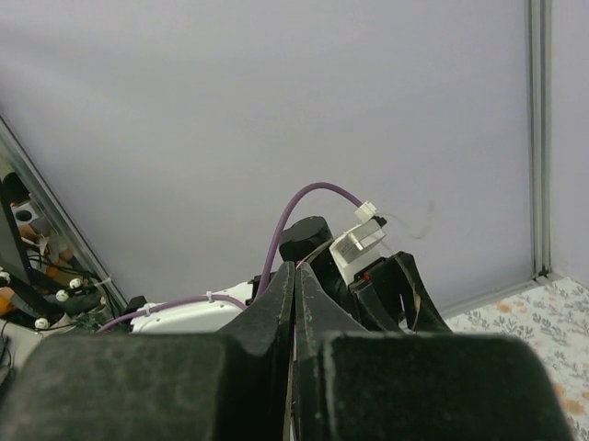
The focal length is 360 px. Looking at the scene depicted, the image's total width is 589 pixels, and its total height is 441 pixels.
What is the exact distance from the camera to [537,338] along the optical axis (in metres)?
0.769

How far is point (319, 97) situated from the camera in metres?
0.714

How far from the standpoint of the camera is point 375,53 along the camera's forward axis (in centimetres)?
69.1

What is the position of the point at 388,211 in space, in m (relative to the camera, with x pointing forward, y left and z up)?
(0.840, -0.211, 0.029)

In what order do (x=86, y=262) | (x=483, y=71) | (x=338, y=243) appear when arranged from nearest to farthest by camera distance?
(x=338, y=243), (x=483, y=71), (x=86, y=262)

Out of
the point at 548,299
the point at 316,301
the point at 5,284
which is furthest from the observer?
the point at 5,284

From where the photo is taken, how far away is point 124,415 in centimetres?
2.9

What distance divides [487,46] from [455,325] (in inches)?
24.44

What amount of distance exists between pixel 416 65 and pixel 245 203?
0.449 m

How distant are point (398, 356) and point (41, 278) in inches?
61.46

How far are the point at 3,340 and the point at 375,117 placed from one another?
834 millimetres

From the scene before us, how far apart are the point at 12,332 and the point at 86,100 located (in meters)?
0.451

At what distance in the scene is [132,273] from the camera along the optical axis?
827mm

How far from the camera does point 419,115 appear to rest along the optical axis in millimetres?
753

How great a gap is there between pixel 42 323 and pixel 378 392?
156.8 centimetres

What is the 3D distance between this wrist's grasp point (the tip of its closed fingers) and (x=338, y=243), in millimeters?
259

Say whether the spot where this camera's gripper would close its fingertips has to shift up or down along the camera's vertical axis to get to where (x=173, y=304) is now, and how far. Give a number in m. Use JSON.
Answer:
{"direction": "down", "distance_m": 0.096}

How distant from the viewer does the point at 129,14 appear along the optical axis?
617mm

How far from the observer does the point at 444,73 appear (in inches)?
28.43

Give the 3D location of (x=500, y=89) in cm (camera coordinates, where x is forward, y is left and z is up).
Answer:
(75.0, -42.5, 28.4)

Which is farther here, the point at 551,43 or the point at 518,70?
the point at 518,70

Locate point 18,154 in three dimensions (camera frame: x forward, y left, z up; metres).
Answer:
(0.673, 0.528, 0.132)

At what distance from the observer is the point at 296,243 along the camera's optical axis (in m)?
0.445

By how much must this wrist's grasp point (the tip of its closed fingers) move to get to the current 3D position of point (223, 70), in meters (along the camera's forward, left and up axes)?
(0.522, 0.139, 0.308)

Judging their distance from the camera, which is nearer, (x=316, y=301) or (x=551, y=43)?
(x=316, y=301)

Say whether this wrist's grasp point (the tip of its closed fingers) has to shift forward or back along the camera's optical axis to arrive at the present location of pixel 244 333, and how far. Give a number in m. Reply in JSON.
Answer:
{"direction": "back", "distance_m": 0.073}
